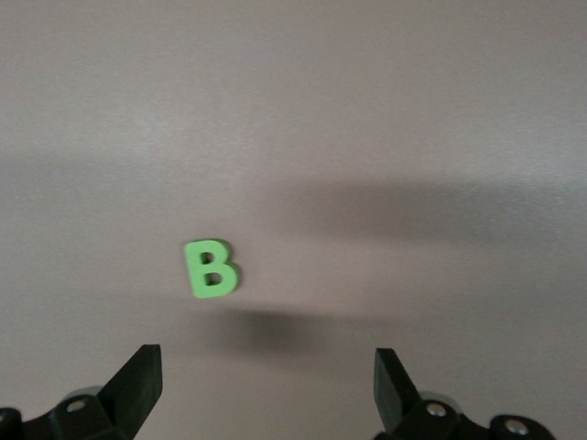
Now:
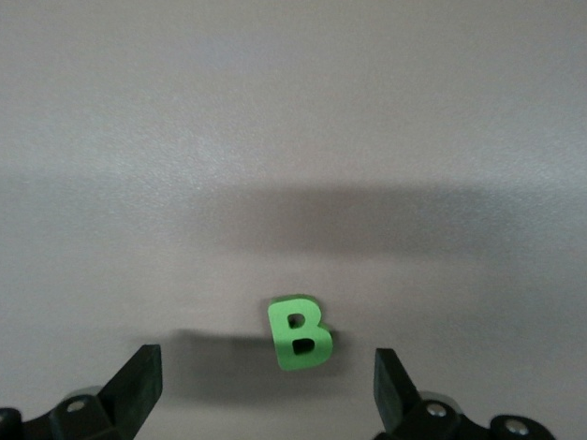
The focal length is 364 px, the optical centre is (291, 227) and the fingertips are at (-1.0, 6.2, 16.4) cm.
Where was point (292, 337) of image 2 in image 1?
[203, 271]
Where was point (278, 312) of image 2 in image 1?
[192, 251]
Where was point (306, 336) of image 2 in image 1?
[214, 271]
